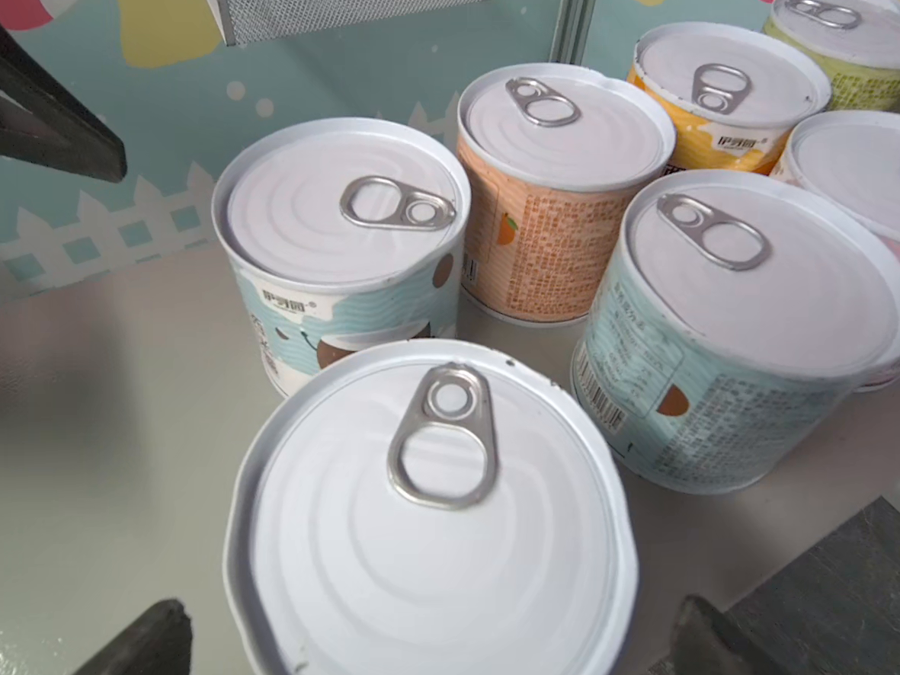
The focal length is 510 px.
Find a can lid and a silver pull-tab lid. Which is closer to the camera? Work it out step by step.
Can lid: pixel (856, 25), depth: about 23.3 cm
Silver pull-tab lid: pixel (450, 403), depth: about 12.2 cm
Compare the depths: 12.2 < 23.3
Closer: silver pull-tab lid
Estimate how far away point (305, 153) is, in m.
0.166
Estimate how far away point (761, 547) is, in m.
0.155
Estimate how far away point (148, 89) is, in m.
0.534
